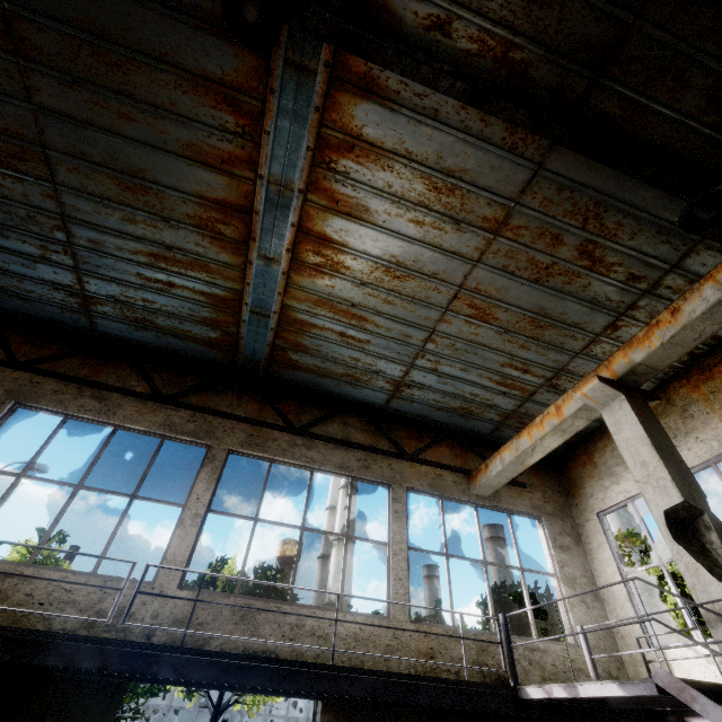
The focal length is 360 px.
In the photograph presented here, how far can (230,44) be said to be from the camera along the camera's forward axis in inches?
183

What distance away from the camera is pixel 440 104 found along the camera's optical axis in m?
4.93

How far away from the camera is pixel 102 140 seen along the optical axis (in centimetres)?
550

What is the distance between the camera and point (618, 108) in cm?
480

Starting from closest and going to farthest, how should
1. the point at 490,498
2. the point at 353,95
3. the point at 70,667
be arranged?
the point at 70,667, the point at 353,95, the point at 490,498

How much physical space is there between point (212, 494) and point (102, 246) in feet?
16.9

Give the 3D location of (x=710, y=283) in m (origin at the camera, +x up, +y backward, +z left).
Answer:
(1.04, -4.84, -4.68)

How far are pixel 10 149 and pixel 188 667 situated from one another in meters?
7.67

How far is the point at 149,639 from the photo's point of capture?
5379 mm

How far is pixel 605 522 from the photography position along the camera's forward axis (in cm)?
866

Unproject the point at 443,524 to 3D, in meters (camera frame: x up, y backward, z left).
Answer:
(-3.70, -8.20, -1.88)

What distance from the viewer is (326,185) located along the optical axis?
5.80 meters

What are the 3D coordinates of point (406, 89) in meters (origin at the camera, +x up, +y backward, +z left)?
(3.64, -4.85, -0.61)

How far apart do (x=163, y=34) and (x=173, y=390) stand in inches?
247

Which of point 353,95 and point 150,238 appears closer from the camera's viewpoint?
point 353,95

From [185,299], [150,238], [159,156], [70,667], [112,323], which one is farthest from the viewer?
[112,323]

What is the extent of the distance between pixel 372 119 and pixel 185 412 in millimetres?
6700

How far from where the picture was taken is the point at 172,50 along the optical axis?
4707 millimetres

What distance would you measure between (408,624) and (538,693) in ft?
10.0

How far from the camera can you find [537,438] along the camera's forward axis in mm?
7188

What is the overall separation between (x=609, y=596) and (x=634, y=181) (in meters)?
8.43

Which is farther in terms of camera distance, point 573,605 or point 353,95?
point 573,605

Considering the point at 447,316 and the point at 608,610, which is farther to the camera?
the point at 608,610
